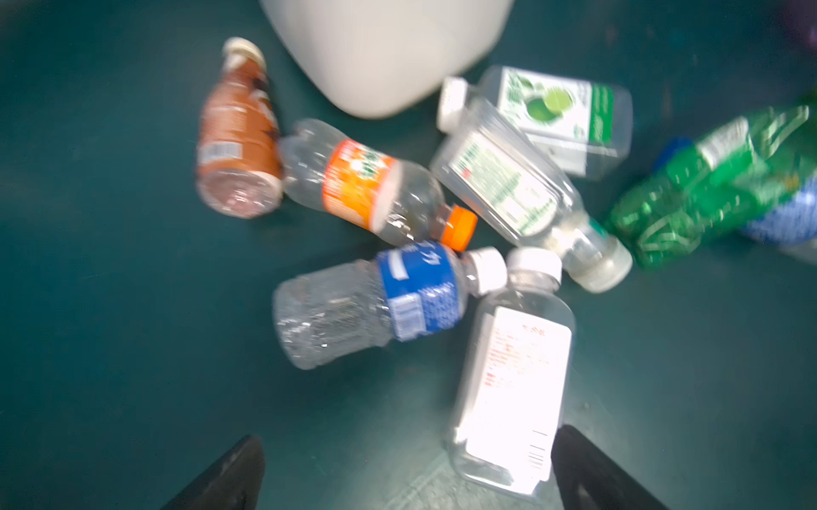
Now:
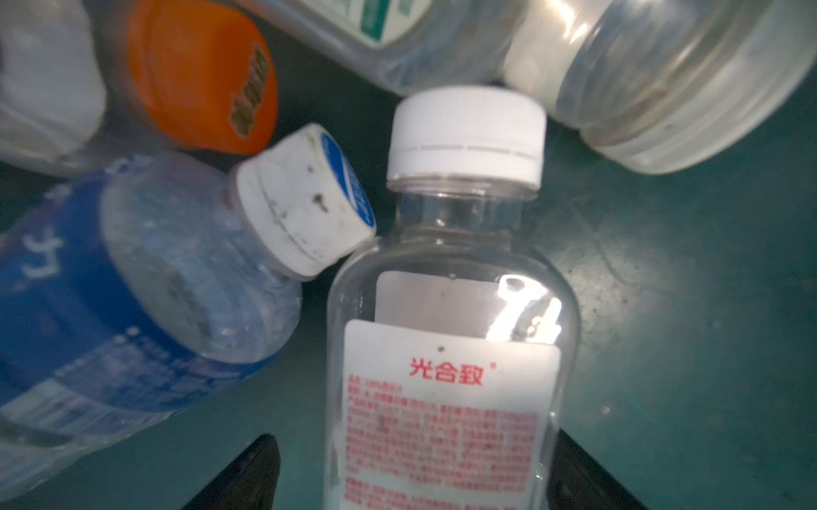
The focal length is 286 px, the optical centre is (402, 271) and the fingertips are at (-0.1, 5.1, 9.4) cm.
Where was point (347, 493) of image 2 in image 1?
[485, 381]
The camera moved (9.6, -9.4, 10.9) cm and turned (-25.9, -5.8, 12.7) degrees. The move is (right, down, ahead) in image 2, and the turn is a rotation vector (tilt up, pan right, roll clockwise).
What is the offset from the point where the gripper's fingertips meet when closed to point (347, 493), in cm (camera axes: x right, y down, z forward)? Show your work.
Same point in image 1: (485, 381)
Lens distortion: small
Corrected for the turn = (485, 381) rotated by (25.9, 5.8, -12.7) degrees = (520, 225)
Shift in y = 225 - 493 = -268 px
Pixels from centre = 225 - 271 = -46 px
Depth = (focal length · move down - pixels from centre · move ahead) / shift = (286 · (-9.4) - (-46) · 10.9) / (-268) = (-2688.4 - (-501.4)) / (-268) = -2187 / (-268) = 8.2 cm
Right of the camera ≈ -1.6 cm
Down from the camera ≈ 5.9 cm
From the fingertips = (right, down, depth) - fingertips = (-1.6, 5.9, 8.2) - (-0.1, 5.1, 9.4) = (-1.5, 0.8, -1.2) cm
Between the fingers? yes
